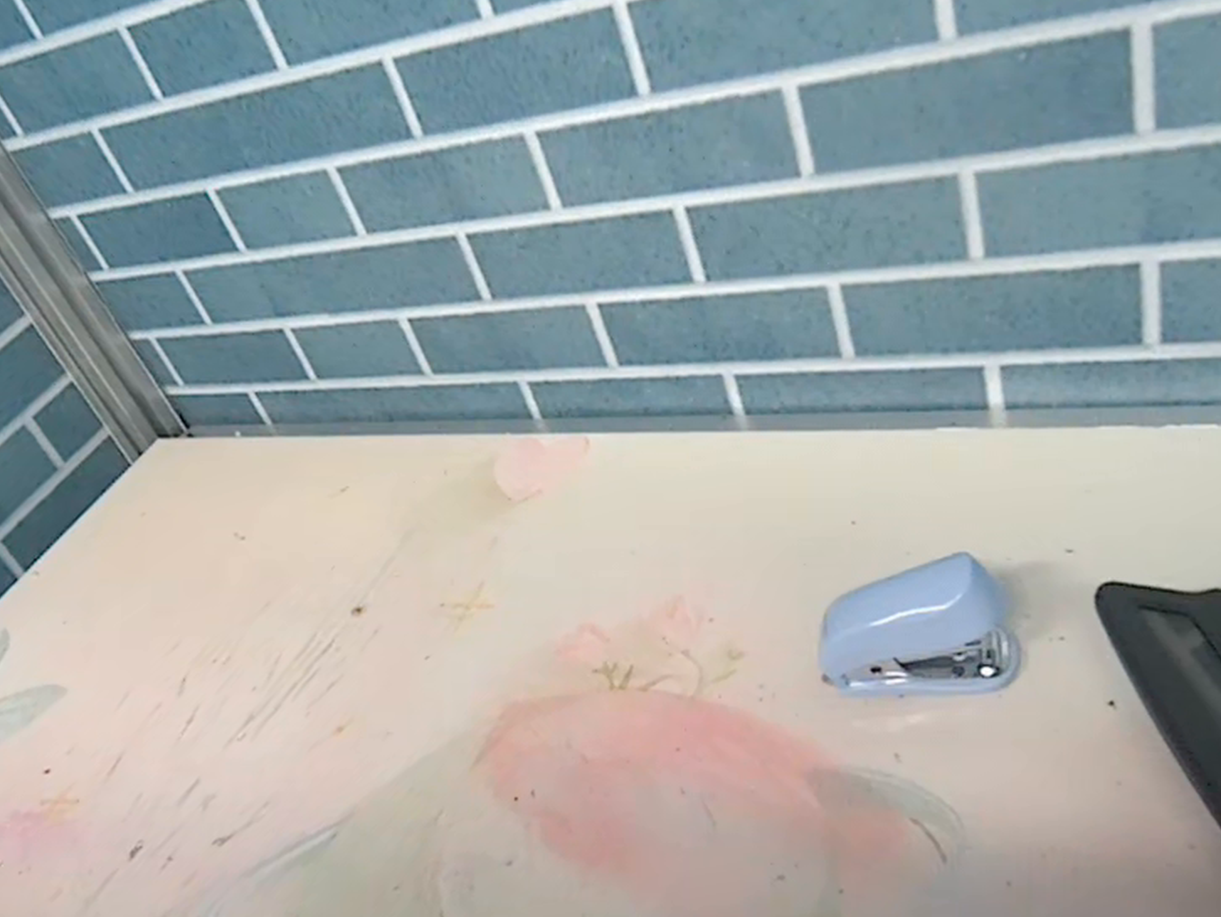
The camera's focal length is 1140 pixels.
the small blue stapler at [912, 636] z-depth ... 14 inches
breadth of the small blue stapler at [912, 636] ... 2 inches
